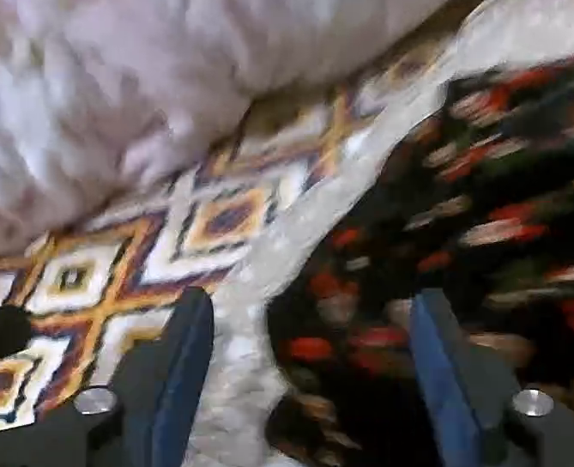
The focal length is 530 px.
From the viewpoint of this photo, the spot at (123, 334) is 368 mm away.
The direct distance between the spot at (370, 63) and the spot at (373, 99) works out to 70 mm.
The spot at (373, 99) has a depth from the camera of 488 mm.
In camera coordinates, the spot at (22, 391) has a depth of 354 mm.
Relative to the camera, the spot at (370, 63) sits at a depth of 535 mm.
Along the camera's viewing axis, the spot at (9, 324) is 170 mm out.
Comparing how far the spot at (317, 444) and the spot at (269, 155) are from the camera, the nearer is the spot at (317, 444).
